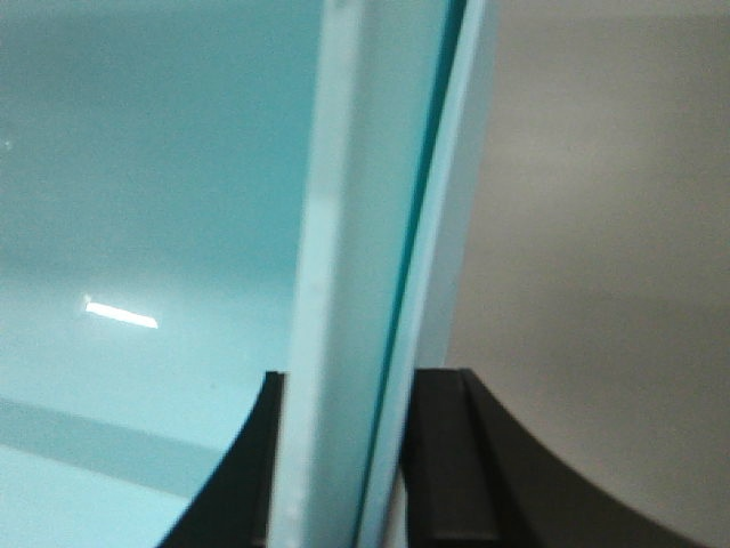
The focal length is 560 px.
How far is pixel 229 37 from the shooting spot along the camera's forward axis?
0.20 meters

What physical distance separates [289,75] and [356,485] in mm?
157

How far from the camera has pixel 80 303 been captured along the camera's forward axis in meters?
0.22

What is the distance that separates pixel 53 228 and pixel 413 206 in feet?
0.54

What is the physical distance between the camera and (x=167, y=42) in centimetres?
20.3

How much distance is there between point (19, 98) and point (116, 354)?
4.09 inches

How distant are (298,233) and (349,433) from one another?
0.14m

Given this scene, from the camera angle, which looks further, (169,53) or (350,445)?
(169,53)

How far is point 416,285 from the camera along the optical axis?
0.353ft

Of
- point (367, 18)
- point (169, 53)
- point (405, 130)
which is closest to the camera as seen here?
point (367, 18)

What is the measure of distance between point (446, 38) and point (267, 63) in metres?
0.11

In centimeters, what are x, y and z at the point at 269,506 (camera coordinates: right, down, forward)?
(-1.3, 3.3, 7.5)

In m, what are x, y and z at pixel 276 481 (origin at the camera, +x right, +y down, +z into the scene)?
(-0.012, 0.032, 0.080)

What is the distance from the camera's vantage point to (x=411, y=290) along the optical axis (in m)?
0.11

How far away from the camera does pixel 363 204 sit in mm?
82

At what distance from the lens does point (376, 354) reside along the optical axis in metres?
0.10

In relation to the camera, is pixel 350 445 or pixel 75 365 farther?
pixel 75 365

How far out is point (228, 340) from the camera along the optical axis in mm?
216

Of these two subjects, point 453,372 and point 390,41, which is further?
point 453,372

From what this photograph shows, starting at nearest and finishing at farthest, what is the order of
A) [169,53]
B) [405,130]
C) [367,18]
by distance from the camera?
[367,18], [405,130], [169,53]

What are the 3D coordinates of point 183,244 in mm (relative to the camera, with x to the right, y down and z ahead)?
(-68, -4, 212)

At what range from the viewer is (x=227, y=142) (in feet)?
0.68
